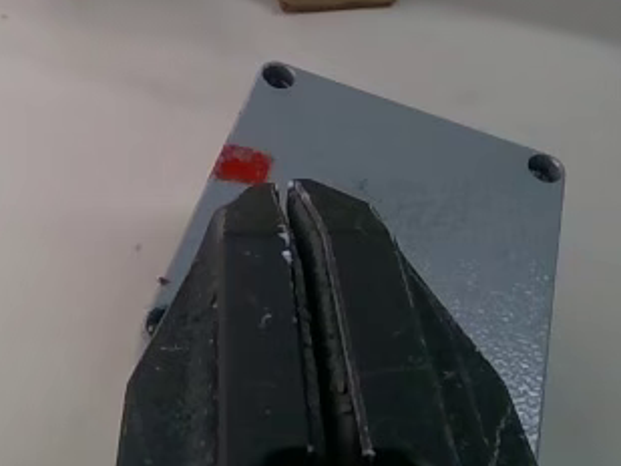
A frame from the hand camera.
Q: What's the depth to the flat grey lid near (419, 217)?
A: 15.7 centimetres
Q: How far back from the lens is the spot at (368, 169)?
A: 16.1 centimetres
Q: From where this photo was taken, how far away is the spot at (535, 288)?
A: 15.6 centimetres
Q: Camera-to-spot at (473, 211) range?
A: 16.2 centimetres
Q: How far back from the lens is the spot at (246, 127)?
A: 15.9 centimetres
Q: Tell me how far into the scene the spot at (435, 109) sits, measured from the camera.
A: 24.7 centimetres
